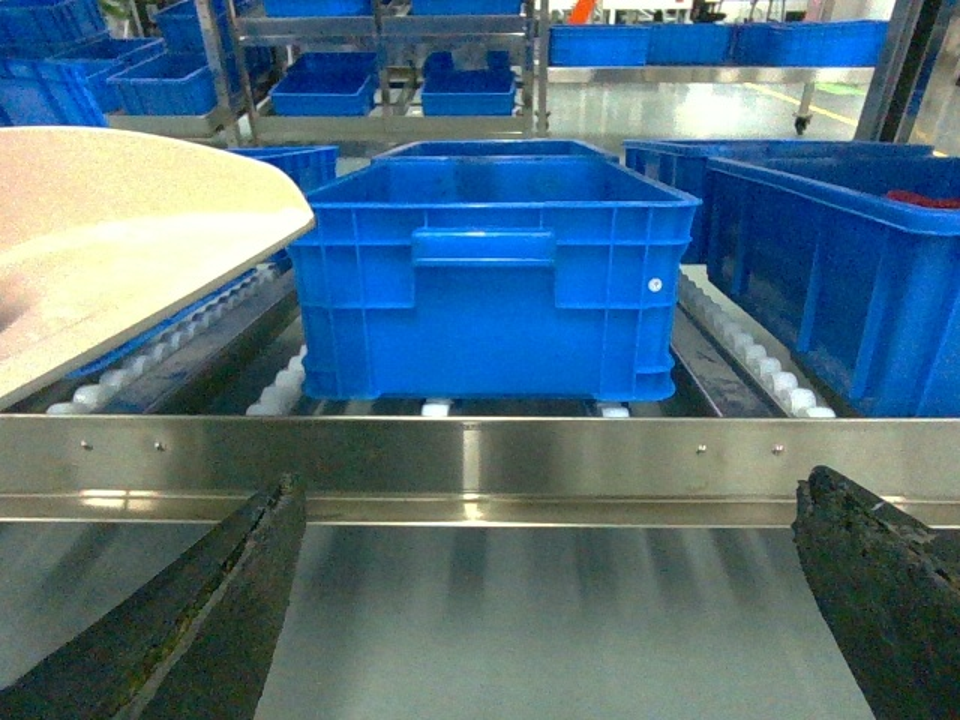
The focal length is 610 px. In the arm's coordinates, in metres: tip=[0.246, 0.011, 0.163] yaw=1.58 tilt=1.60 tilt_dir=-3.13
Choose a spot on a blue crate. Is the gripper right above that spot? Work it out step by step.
Blue crate: at (488, 278)
Spot straight below the gripper: below the image
Offset right in the image ≈ -0.016 m
Offset up in the image ≈ 0.367 m
Image right, in the arm's axes = (cos(yaw), sin(yaw)) = (cos(1.58), sin(1.58)) = (-0.009, 1.000)
Image up, in the arm's axes = (-sin(yaw), cos(yaw)) = (-1.000, -0.009)
Move = offset right × image right + offset up × image up = -0.016 × (-0.009, 1.000) + 0.367 × (-1.000, -0.009) = (-0.367, -0.019) m
New position = tip + move = (0.246, 0.011) + (-0.367, -0.019) = (-0.121, -0.008) m
Length of the move = √((-0.367)² + (-0.019)²) = 0.367 m
Lined up (within 0.02 m)? 0.367 ≥ 0.02, so no
